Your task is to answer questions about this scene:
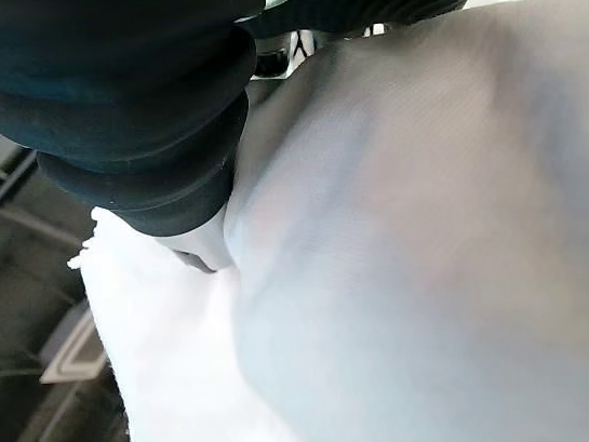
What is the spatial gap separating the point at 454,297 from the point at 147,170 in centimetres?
6.5

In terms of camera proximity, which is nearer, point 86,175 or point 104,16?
point 104,16

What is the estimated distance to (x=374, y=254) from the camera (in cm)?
7.3

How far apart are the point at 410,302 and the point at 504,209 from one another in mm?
26

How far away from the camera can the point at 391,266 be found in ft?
0.236

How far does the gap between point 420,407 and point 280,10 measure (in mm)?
95

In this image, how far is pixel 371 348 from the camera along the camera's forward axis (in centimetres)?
7.4

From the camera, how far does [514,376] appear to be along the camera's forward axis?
0.211 feet

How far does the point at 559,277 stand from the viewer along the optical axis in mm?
66

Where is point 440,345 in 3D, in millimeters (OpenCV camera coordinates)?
(29, 25, 69)

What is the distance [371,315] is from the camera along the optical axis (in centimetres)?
7.3

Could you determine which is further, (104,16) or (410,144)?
(410,144)

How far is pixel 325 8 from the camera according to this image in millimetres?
84

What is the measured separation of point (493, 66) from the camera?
0.236 ft

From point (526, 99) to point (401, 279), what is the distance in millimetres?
43

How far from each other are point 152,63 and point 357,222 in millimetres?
48

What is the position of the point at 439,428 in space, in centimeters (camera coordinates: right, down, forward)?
(2.9, 4.1, 6.9)

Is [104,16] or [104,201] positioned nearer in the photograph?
[104,16]

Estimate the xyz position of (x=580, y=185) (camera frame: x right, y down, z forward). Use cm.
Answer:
(5.4, -0.7, 6.7)

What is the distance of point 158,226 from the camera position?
0.264 feet

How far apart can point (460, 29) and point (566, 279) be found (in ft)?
0.176
